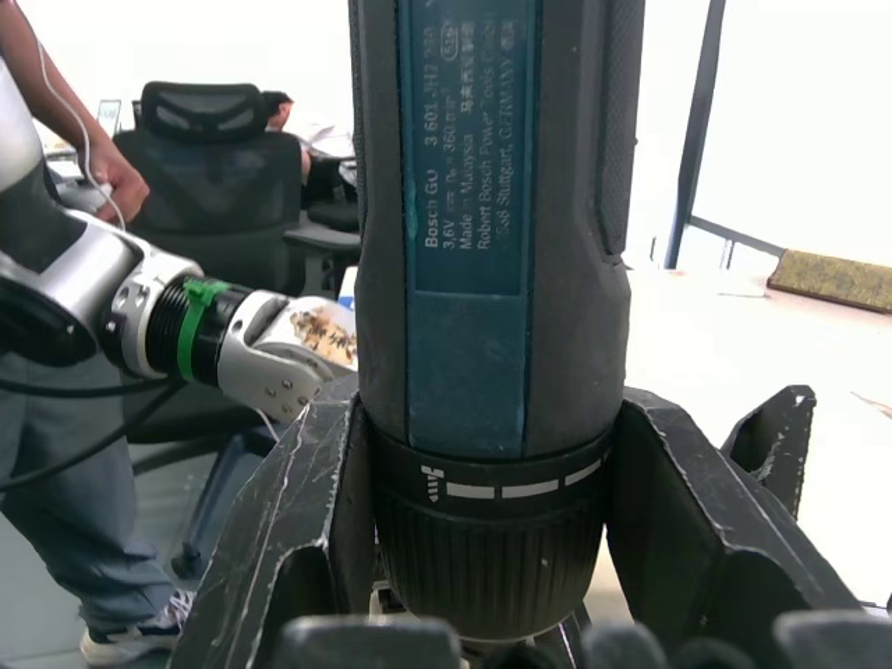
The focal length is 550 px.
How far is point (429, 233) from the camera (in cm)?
6.3
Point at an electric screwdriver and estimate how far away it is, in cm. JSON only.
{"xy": [496, 105], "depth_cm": 5.9}
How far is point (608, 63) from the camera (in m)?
0.061
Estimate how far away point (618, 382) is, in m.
0.075
